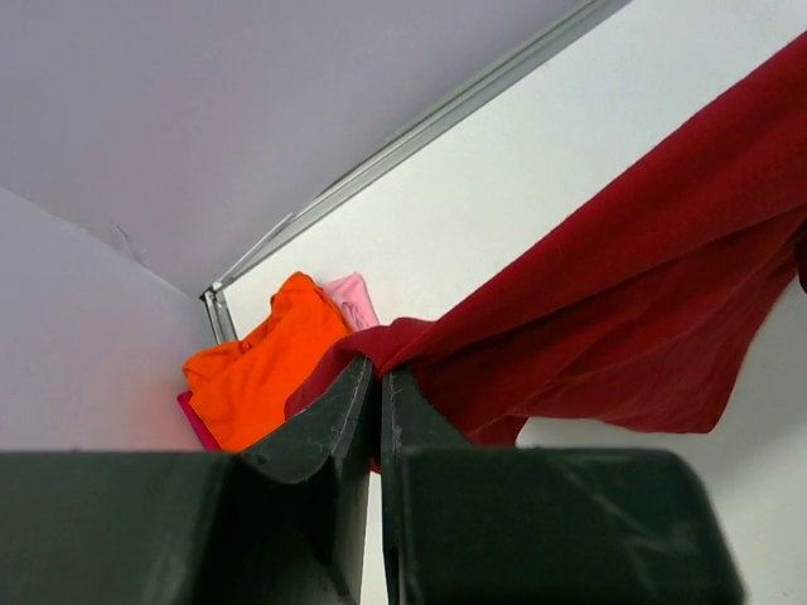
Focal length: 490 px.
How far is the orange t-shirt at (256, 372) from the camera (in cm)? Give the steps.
True size ≈ 22.0 cm
Edges: (201, 418), (337, 307)
Apparent size = √((337 − 201)² + (418 − 307)²) = 176 px
Distance = focal length × true size ÷ apparent size = 490 × 22.0 ÷ 176 = 61.2 cm
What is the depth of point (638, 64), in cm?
65.7
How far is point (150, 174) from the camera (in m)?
0.650
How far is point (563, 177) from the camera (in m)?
0.633
